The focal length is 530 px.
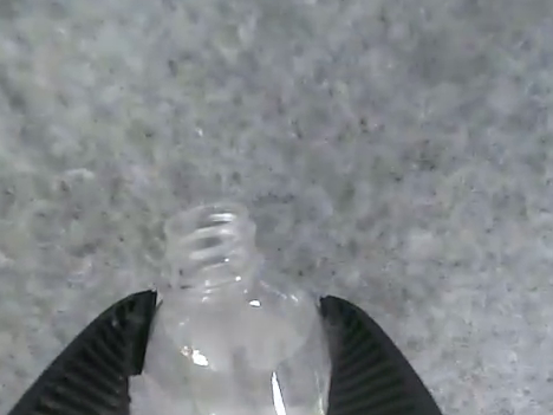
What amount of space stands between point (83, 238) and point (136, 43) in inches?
1.90

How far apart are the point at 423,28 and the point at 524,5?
0.079 ft

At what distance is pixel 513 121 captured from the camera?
134 millimetres

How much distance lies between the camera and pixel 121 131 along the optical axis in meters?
0.12

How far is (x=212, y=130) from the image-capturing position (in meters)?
0.13

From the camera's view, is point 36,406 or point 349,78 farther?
point 349,78

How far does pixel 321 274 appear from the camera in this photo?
14.0 cm

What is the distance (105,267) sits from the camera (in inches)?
5.22

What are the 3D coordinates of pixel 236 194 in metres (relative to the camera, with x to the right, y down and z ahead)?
(-0.010, -0.003, 0.131)

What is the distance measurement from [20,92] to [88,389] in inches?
2.65

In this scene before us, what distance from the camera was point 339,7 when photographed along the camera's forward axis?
12.2cm

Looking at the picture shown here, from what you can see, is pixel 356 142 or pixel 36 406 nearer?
pixel 36 406

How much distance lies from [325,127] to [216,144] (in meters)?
0.03

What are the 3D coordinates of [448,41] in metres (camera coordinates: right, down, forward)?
(0.040, -0.038, 0.127)

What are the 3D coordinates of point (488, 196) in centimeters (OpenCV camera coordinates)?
(5.5, -0.3, 13.9)

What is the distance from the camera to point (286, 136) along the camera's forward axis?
12.8cm

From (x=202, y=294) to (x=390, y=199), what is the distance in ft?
0.17

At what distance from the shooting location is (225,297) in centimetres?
12.7

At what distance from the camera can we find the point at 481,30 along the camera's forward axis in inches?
5.00
